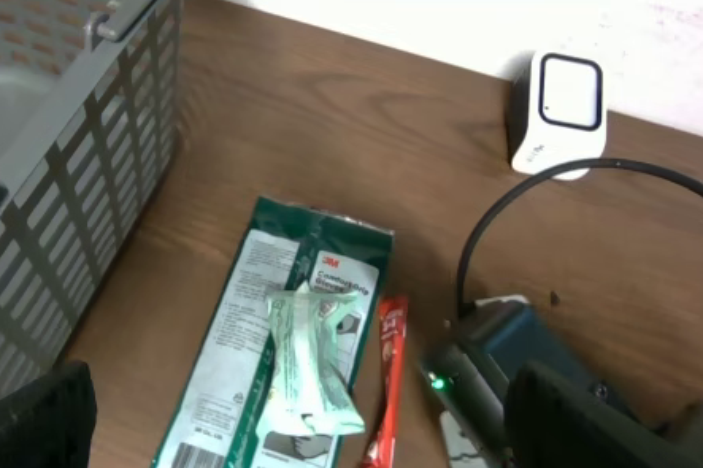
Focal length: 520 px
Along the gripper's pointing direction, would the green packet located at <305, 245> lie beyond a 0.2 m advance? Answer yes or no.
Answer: Yes.
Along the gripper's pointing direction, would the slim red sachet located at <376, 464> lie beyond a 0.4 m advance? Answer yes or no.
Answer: No.
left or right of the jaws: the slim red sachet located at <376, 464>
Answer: right
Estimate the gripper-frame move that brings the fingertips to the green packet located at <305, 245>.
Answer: 0.009 m to the right, 0.178 m down, 0.360 m forward.
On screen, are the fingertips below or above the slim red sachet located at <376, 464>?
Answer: Above.
